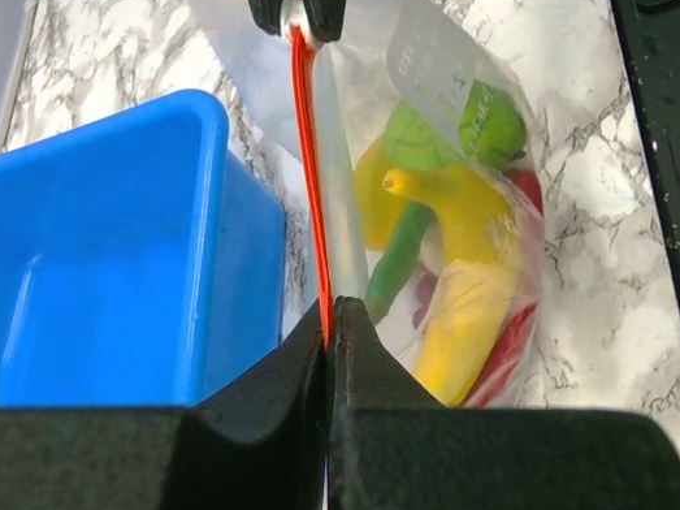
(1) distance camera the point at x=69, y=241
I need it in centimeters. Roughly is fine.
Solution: approximately 58 cm
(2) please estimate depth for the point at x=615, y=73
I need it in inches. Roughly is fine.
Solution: approximately 14 in
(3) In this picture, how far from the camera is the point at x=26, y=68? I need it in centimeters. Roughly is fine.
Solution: approximately 76 cm
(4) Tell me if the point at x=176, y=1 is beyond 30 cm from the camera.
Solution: yes
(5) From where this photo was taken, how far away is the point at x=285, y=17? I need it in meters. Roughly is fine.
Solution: approximately 0.15 m
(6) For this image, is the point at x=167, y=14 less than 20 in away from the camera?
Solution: no
